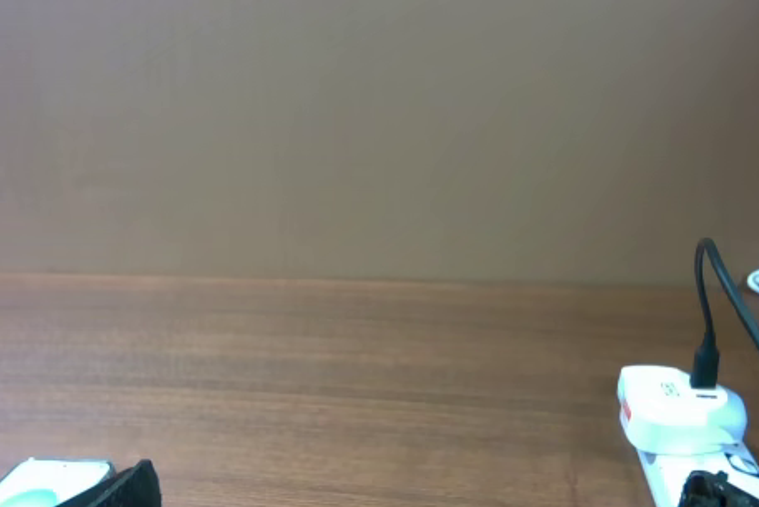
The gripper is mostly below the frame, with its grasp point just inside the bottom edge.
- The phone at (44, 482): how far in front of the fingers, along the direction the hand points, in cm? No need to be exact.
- 19cm
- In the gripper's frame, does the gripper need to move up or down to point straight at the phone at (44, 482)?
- down
